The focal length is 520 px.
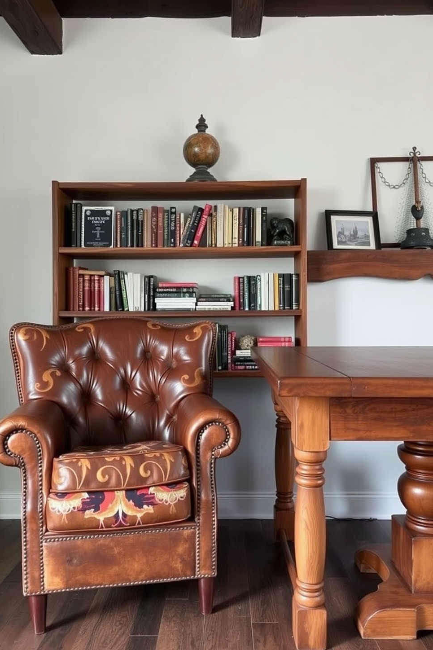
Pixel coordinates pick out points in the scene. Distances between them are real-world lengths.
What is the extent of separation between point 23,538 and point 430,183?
7.96 ft

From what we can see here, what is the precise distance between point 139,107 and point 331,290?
1.37 meters

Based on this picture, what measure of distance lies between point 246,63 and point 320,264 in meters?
1.11

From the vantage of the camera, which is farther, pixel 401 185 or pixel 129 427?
pixel 401 185

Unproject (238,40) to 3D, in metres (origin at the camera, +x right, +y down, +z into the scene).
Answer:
(0.11, -1.47, 2.67)

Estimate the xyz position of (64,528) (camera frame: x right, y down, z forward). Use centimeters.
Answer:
(-45, 60, 154)

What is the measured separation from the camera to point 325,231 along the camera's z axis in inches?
105

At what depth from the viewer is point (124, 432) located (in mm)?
2065

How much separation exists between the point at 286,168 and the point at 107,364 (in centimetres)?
137

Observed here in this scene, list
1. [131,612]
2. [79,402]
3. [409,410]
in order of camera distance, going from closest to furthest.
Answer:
[409,410] < [131,612] < [79,402]

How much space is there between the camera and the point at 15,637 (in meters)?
1.56

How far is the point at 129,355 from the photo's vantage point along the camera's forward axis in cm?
211

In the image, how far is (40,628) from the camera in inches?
61.9

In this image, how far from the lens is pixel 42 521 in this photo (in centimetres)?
156

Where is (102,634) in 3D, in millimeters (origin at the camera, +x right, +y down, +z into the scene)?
(-342, 930, 1558)

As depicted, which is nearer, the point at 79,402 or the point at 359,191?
the point at 79,402

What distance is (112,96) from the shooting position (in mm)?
2675

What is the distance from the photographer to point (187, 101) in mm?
2671

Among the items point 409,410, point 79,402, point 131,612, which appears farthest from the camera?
point 79,402

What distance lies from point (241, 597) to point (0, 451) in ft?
3.12

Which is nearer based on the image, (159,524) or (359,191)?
(159,524)

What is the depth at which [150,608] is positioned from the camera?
1.71 m

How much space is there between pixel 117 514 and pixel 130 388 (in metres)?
0.63
